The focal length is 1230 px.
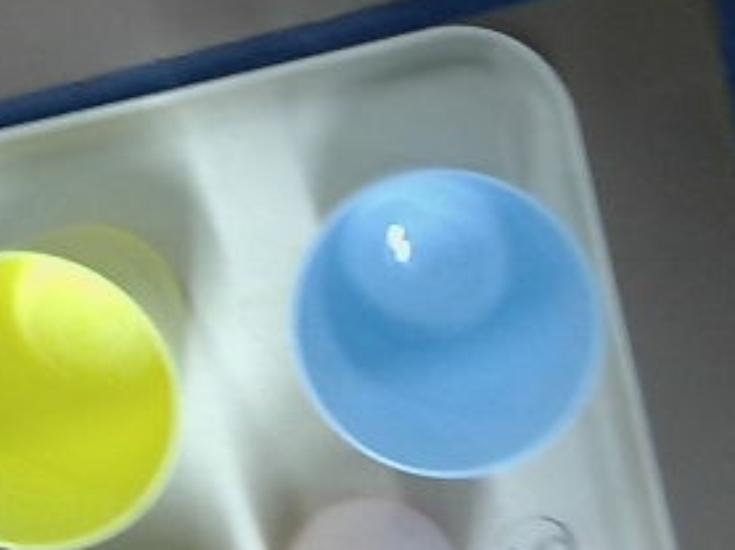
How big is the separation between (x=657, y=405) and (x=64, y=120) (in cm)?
20.7

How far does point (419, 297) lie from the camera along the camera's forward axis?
374 millimetres

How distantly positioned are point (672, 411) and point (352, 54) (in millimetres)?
155

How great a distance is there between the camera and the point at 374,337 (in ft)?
1.19

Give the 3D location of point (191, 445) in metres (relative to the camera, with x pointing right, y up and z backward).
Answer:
(-0.056, -0.054, -0.393)

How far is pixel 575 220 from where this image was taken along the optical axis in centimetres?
38.1

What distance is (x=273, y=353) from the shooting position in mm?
388

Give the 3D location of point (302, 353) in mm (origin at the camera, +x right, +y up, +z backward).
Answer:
(-16, -19, -304)

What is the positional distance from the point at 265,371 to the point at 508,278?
8.3 cm

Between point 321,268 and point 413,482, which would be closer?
point 321,268

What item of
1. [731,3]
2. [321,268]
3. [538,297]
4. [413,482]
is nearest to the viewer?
[321,268]

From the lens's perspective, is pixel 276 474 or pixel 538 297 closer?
pixel 538 297

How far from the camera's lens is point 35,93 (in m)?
0.37

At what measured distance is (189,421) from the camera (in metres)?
0.39

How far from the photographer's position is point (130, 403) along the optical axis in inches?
14.60

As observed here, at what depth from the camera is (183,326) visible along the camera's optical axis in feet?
1.22

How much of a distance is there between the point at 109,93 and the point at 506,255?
13.1cm

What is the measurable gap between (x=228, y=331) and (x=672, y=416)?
0.475 feet

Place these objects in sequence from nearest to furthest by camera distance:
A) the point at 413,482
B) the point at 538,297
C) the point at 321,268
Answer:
1. the point at 321,268
2. the point at 538,297
3. the point at 413,482

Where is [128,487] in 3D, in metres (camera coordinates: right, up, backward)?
(-0.063, -0.056, -0.325)

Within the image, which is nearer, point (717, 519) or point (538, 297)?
point (538, 297)

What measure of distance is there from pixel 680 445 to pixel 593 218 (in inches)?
3.24

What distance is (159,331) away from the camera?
0.31 meters
